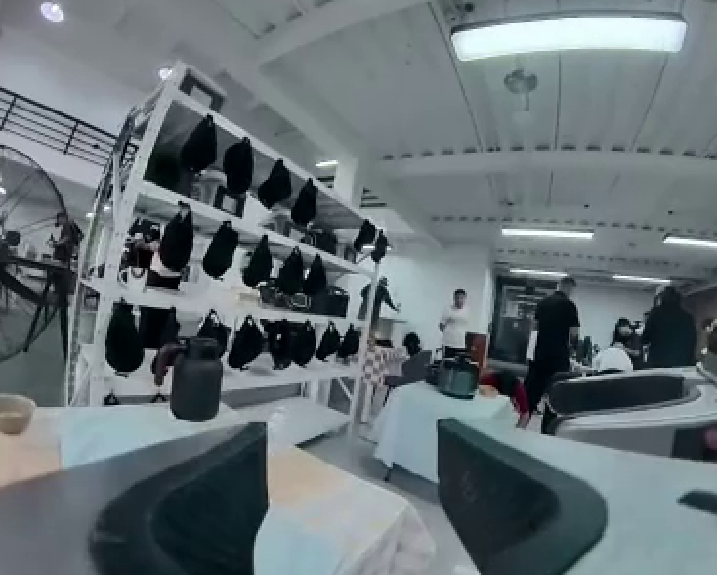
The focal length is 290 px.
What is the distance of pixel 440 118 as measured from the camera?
7.927 ft

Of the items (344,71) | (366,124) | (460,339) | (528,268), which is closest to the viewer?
(344,71)

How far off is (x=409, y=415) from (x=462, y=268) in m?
4.319

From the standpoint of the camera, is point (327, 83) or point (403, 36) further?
point (327, 83)

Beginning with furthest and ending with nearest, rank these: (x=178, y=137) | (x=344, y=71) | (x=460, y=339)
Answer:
(x=460, y=339)
(x=344, y=71)
(x=178, y=137)

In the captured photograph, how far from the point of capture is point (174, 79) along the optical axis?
960mm

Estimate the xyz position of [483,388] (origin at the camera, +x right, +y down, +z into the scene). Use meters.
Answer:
(0.899, 0.729, 1.978)

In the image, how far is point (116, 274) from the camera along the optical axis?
908mm

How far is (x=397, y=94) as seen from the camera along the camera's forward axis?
7.275 ft

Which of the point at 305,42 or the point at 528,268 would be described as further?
the point at 528,268

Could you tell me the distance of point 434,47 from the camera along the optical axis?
1638 mm

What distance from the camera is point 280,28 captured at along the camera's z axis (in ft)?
5.273

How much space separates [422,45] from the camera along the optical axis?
1643mm

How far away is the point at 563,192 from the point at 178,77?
390.7 centimetres

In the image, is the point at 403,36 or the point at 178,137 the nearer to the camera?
the point at 178,137

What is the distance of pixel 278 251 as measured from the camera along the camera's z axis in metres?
1.821

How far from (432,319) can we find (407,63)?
4.639m

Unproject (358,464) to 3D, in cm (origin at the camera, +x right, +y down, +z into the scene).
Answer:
(0.2, 127.1, 193.7)

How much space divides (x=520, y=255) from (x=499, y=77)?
4.318 metres

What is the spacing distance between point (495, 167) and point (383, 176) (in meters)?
1.347

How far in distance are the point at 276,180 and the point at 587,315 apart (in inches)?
228.56

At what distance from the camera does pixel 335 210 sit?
2.167 m

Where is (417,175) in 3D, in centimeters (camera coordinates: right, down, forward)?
(67.6, -129.2, 321.5)
